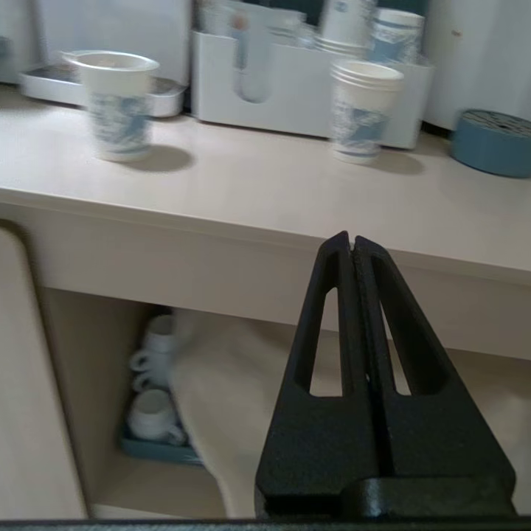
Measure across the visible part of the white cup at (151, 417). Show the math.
Real size ≈ 8.1 cm
Opposite edges: (141, 392), (161, 441)
Size in pixels = sqrt((161 - 141)^2 + (441 - 392)^2) = 53 px
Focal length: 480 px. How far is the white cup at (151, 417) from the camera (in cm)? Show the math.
Distance from the camera = focal length * real size / size in pixels = 480 * 8.1 / 53 = 73.4 cm
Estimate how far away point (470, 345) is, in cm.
46.3
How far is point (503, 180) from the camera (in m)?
0.58
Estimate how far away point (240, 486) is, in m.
0.68
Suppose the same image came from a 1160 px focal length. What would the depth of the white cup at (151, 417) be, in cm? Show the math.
Distance from the camera = focal length * real size / size in pixels = 1160 * 8.1 / 53 = 177.3 cm
